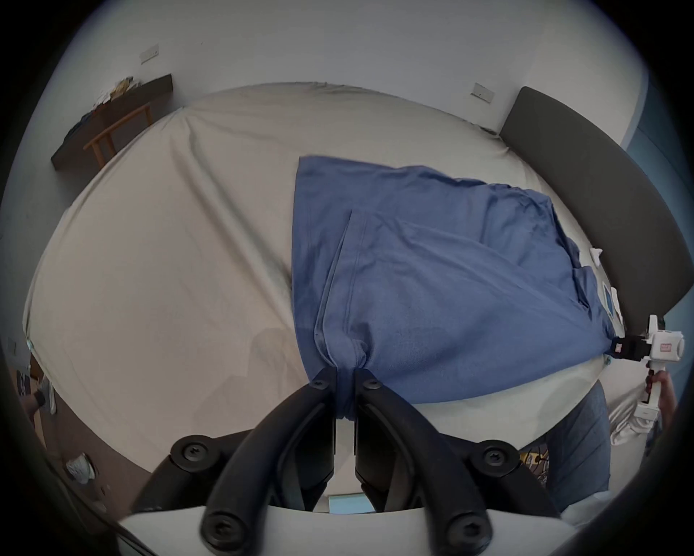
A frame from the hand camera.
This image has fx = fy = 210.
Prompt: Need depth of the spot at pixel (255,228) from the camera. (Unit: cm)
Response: Around 20.6 cm.

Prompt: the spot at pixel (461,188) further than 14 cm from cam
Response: yes

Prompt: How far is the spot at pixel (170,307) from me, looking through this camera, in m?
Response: Close to 0.148 m.

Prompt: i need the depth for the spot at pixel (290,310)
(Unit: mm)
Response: 165 mm from the camera.

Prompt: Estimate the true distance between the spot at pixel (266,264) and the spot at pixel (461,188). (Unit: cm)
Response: approx 35.5 cm

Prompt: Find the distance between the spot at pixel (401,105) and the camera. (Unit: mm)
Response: That's 701 mm.

